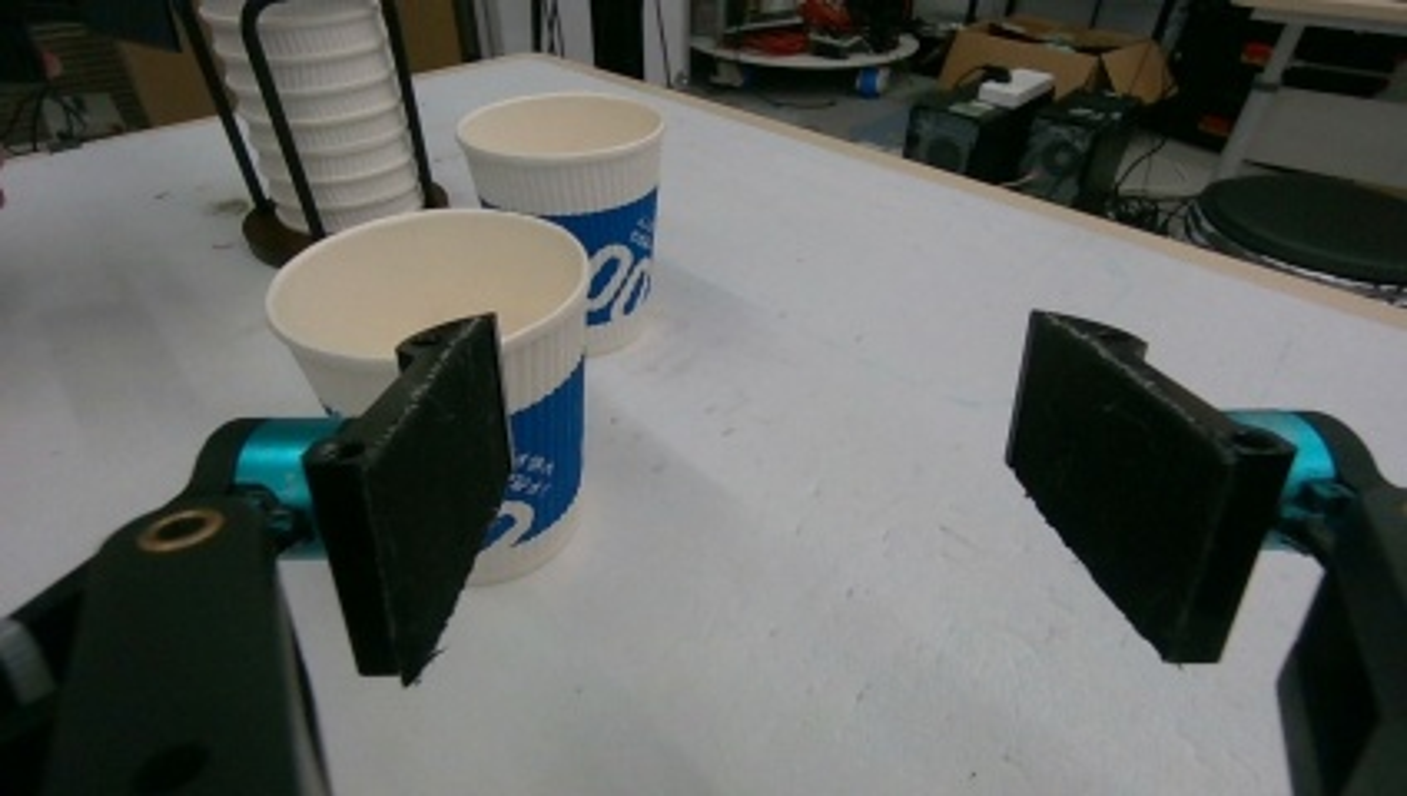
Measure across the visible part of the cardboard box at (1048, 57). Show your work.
Actual size ~ 70.8 cm
Edges: (952, 49), (1167, 68)
Apparent size = sqrt((1167 - 952)**2 + (68 - 49)**2) = 216 px
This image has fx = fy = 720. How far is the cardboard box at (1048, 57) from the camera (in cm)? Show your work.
Depth = focal length * actual size / apparent size = 720 * 70.8 / 216 = 236.0 cm
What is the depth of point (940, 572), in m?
0.224
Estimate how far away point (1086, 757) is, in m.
0.179
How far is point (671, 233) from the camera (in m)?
0.409
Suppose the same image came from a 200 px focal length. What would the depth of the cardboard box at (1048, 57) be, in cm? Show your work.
Depth = focal length * actual size / apparent size = 200 * 70.8 / 216 = 65.6 cm
